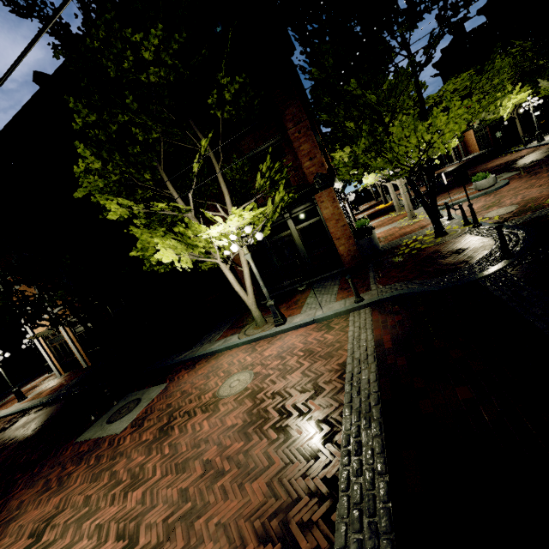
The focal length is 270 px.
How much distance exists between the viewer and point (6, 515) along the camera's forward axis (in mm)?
6023

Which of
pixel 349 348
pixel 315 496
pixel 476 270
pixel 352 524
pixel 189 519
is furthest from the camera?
pixel 476 270

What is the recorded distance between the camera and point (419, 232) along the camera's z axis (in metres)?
12.5

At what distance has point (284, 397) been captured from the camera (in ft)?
18.2

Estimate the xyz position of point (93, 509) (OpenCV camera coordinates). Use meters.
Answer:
(-3.26, 4.24, 4.96)

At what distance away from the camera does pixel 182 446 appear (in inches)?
218

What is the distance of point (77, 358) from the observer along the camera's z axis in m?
18.8

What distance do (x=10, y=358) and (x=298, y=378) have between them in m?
40.1

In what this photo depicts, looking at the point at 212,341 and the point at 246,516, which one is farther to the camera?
the point at 212,341

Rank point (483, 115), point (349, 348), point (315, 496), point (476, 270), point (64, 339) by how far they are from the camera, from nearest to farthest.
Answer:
point (315, 496)
point (349, 348)
point (476, 270)
point (483, 115)
point (64, 339)

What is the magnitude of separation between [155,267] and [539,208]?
13062 mm

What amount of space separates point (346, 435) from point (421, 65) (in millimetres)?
10440

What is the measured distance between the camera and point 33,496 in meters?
6.30

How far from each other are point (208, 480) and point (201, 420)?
1.83 meters

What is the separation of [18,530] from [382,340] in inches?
321

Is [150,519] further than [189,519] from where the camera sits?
Yes

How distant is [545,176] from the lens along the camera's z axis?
40.8 ft

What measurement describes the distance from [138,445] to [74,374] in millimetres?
15399

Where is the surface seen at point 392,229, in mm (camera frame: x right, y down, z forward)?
(6865, -2621, 15977)

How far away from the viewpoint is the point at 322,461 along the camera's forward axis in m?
3.79

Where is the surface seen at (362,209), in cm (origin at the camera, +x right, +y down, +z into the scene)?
(1216, -896, 3797)

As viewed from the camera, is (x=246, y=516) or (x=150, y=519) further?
(x=150, y=519)

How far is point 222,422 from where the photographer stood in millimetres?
5703
